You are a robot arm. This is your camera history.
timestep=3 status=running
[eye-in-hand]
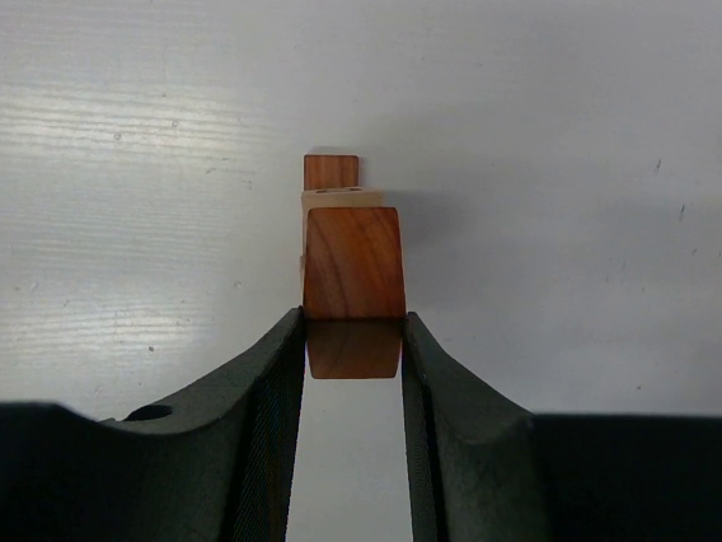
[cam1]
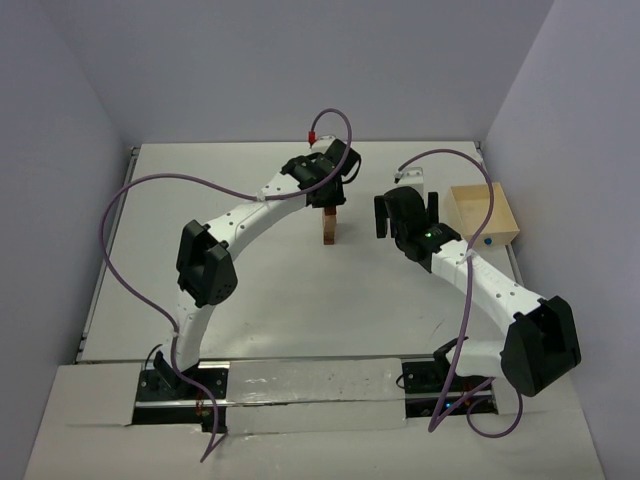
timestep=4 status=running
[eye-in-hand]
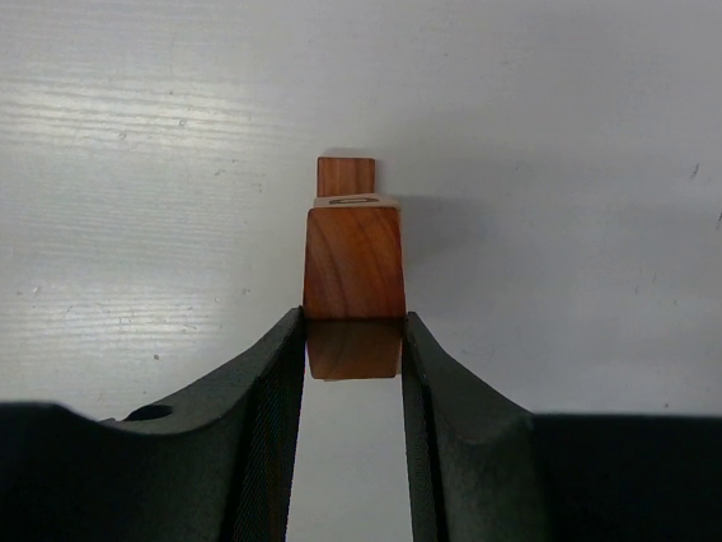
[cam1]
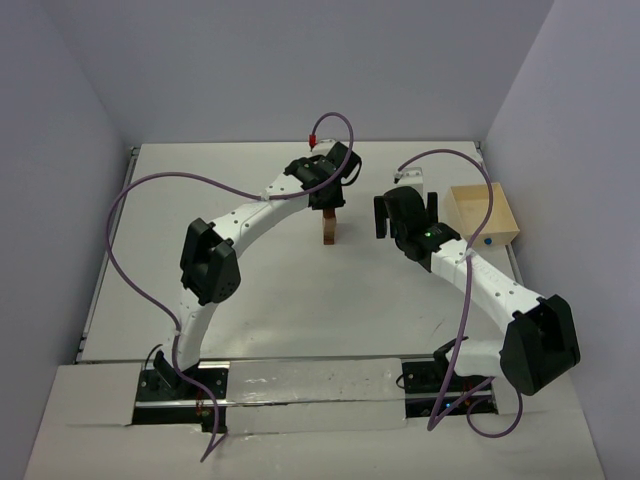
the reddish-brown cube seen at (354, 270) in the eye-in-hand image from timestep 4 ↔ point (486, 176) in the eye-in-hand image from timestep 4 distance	13.9 cm
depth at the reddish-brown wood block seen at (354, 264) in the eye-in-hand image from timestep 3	15.3 cm
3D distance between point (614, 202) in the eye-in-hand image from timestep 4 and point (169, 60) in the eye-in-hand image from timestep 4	25.7 cm
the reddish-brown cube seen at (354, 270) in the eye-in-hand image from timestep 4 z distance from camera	17.1 cm
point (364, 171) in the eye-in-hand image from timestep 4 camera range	25.7 cm
